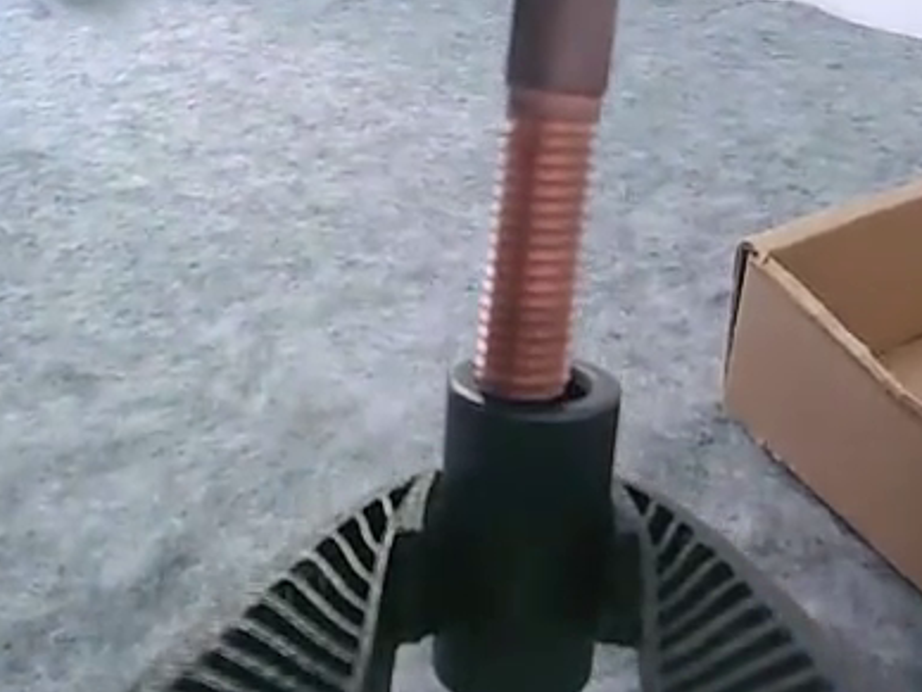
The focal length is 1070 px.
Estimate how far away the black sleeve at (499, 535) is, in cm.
12.0
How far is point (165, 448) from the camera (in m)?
0.229
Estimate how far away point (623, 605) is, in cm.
11.5
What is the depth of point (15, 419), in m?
0.236
